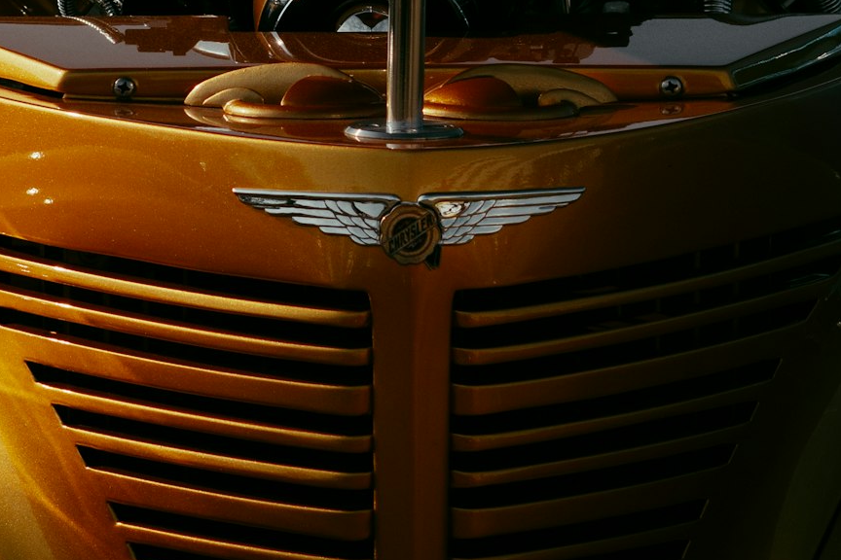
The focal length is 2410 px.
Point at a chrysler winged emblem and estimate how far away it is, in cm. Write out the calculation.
Location: (410, 216)
Endpoints: (236, 192), (576, 198)
Size in pixels = √((576 − 236)² + (198 − 192)²) = 340 px
Physical size ≈ 19.2 cm
Distance from the camera = focal length × physical size ÷ size in pixels = 2410 × 19.2 ÷ 340 = 136.1 cm
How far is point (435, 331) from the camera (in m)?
1.356
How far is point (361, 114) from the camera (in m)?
1.409
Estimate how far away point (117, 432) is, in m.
1.400
